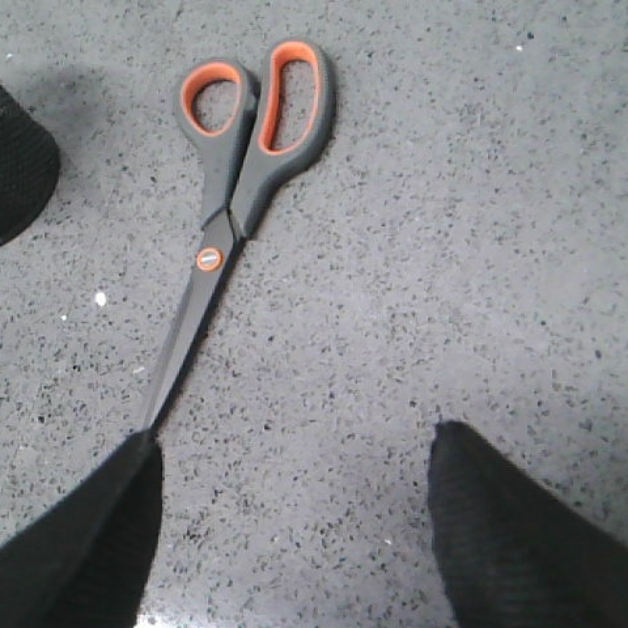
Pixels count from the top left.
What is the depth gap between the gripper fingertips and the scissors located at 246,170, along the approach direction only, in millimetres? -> 186 mm
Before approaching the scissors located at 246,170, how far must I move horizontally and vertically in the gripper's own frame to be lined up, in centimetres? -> Left 2.2 cm, up 2.5 cm
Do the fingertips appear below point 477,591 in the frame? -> No
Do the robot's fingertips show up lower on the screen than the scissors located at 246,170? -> Yes
